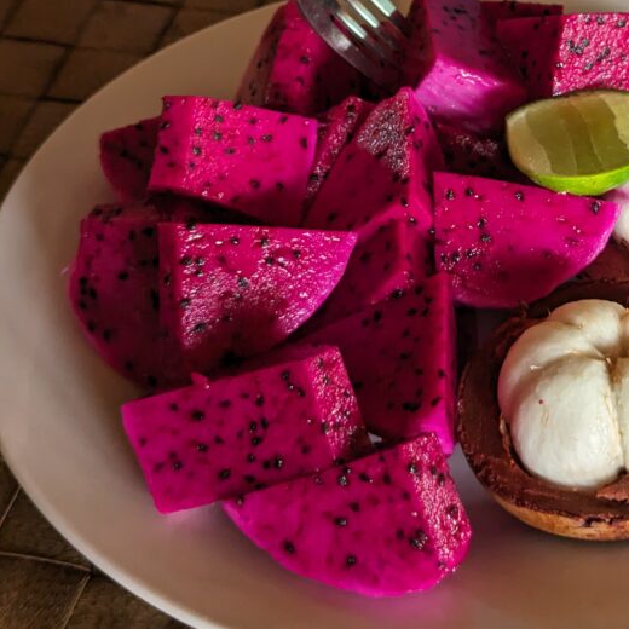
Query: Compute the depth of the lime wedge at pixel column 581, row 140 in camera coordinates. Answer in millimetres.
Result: 437 mm
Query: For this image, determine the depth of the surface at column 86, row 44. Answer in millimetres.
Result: 535 mm
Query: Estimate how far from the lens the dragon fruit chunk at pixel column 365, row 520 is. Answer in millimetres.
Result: 368 mm
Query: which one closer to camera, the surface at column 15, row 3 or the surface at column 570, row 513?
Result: the surface at column 570, row 513
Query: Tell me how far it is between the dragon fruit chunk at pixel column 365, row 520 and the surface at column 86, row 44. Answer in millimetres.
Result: 215 mm
